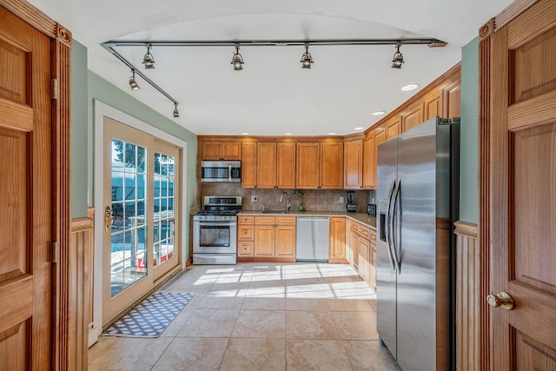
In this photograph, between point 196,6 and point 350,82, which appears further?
point 350,82

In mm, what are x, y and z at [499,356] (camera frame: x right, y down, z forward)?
(899, 696, 1087)

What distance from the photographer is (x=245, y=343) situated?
2.35 metres

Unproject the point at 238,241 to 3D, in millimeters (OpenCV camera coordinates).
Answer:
(-718, 1009, 4855)

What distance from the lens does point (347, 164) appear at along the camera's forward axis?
4973mm

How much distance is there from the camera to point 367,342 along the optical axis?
2.39 metres

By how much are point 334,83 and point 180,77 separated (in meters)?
1.39

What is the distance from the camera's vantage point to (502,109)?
3.54 feet

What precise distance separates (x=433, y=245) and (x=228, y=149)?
4.14 metres

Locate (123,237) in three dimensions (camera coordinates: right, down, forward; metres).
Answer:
(-1.65, 0.56, 2.87)

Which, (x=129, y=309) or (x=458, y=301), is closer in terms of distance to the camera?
(x=458, y=301)

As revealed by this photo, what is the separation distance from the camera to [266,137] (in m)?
5.09

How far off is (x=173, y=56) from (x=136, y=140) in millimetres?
1410

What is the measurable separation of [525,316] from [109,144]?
3086 mm

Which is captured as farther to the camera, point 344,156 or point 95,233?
point 344,156

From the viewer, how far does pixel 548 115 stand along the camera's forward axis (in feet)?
2.91

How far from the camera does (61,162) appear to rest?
1211 mm

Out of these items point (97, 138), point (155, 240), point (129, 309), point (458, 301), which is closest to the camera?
point (458, 301)

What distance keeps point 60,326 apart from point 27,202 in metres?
0.58

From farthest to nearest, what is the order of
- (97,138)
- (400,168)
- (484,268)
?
(97,138) > (400,168) > (484,268)

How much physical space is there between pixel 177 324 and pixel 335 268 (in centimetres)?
275

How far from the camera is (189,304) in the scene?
313cm

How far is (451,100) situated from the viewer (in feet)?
7.17
